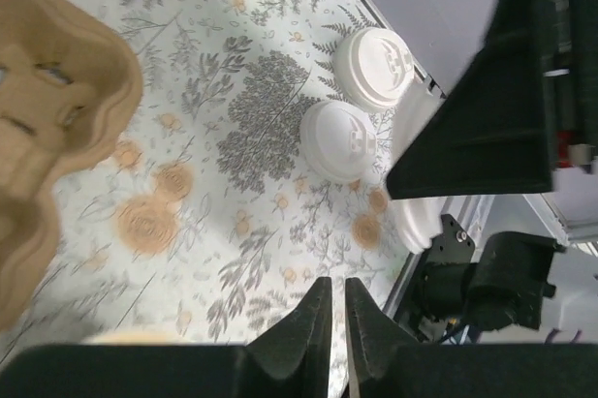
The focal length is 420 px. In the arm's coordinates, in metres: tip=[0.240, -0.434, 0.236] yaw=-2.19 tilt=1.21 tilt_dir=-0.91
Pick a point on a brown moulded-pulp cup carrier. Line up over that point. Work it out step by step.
Brown moulded-pulp cup carrier: pixel (37, 73)
Spot straight below the gripper: (168, 303)
Gap right in the image ~ -0.105 m
Gap up in the image ~ 0.149 m
Image right, in the arm's axes = (cos(yaw), sin(yaw)) = (cos(-2.19), sin(-2.19)) = (-0.580, -0.814)
Image up, in the arm's axes = (-sin(yaw), cos(yaw)) = (0.814, -0.580)
Move = gap right * image right + gap up * image up = -0.105 * (-0.580, -0.814) + 0.149 * (0.814, -0.580) = (0.182, -0.001) m
Target = tip + move = (0.240, -0.434) + (0.182, -0.001) = (0.422, -0.435) m
Distance to move = sqrt(0.182**2 + (-0.001)**2) = 0.182 m
Lined up before the move (within 0.02 m)? 0.182 >= 0.02, so no
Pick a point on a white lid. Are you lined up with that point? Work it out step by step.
White lid: pixel (336, 131)
Spot straight below the gripper: (168, 303)
Gap right in the image ~ 0.142 m
Gap up in the image ~ 0.178 m
Image right, in the arm's axes = (cos(yaw), sin(yaw)) = (cos(-2.19), sin(-2.19)) = (-0.580, -0.814)
Image up, in the arm's axes = (-sin(yaw), cos(yaw)) = (0.814, -0.580)
Move = gap right * image right + gap up * image up = 0.142 * (-0.580, -0.814) + 0.178 * (0.814, -0.580) = (0.063, -0.219) m
Target = tip + move = (0.240, -0.434) + (0.063, -0.219) = (0.303, -0.653) m
Distance to move = sqrt(0.063**2 + (-0.219)**2) = 0.228 m
Lined up (within 0.02 m)? 0.228 >= 0.02, so no
